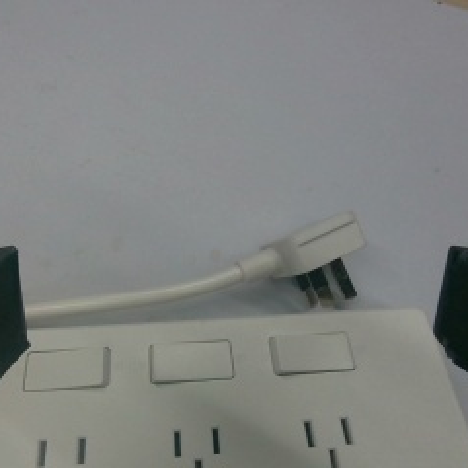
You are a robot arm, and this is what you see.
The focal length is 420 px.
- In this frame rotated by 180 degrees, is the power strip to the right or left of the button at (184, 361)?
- left
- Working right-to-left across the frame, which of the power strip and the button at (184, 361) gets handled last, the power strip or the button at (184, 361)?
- the button
